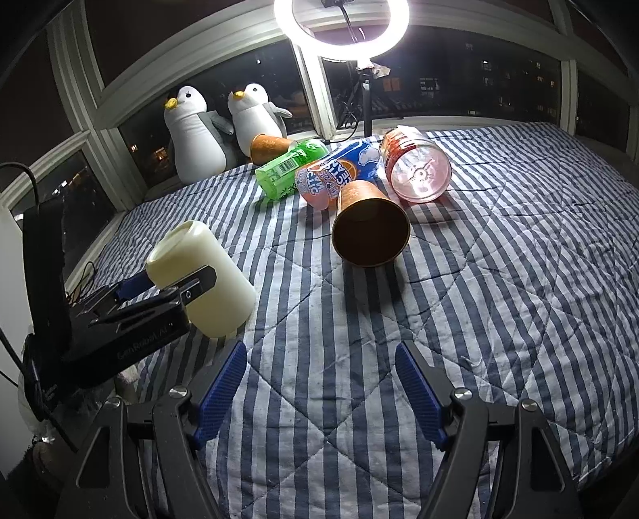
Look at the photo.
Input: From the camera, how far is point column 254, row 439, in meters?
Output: 0.150 m
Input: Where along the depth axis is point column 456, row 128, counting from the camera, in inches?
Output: 21.9 in
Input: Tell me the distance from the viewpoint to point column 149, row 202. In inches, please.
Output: 23.6 in
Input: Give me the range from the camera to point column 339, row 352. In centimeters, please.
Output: 19.2 cm
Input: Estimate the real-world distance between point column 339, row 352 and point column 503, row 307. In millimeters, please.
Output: 156 mm
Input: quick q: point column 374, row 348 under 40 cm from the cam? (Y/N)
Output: Y
